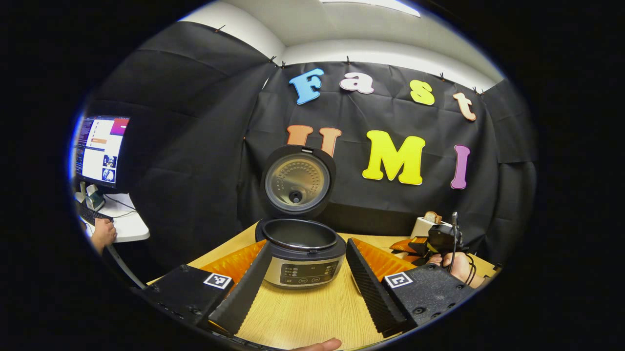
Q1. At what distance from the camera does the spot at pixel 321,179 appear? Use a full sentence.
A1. From where the picture was taken, the spot at pixel 321,179 is about 44.0 cm away.

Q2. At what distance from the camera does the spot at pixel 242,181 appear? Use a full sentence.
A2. From where the picture was taken, the spot at pixel 242,181 is about 83.5 cm away.

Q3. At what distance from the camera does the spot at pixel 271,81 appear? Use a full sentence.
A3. From where the picture was taken, the spot at pixel 271,81 is about 90.5 cm away.

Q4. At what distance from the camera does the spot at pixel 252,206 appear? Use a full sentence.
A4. From where the picture was taken, the spot at pixel 252,206 is about 83.6 cm away.

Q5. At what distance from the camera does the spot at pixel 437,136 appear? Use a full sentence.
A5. From where the picture was taken, the spot at pixel 437,136 is about 59.1 cm away.

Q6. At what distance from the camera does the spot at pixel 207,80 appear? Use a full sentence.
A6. From where the picture was taken, the spot at pixel 207,80 is about 53.8 cm away.

